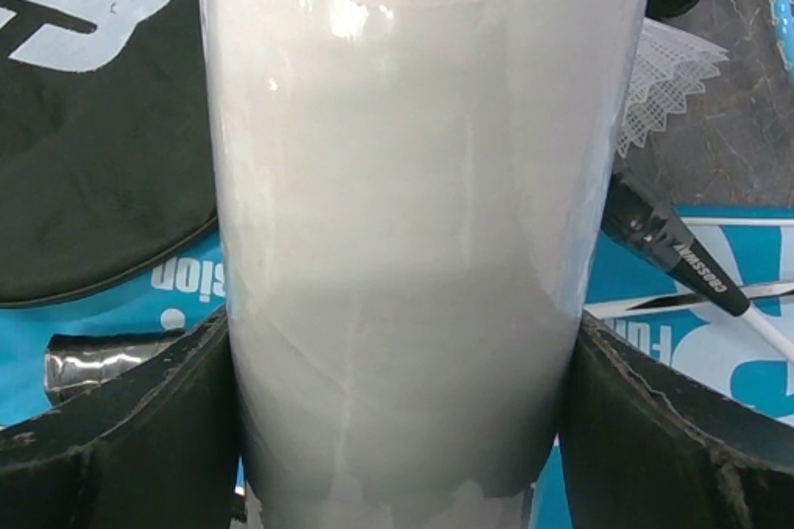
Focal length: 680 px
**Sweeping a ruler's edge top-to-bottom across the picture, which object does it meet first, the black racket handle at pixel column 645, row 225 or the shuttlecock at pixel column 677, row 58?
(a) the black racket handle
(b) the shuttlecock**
b

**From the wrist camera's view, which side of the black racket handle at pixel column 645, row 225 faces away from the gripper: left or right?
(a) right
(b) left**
a

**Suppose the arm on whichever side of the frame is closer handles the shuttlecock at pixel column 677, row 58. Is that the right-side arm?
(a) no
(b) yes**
b

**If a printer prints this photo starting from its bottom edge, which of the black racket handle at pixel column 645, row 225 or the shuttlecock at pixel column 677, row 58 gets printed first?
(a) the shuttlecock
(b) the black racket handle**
b

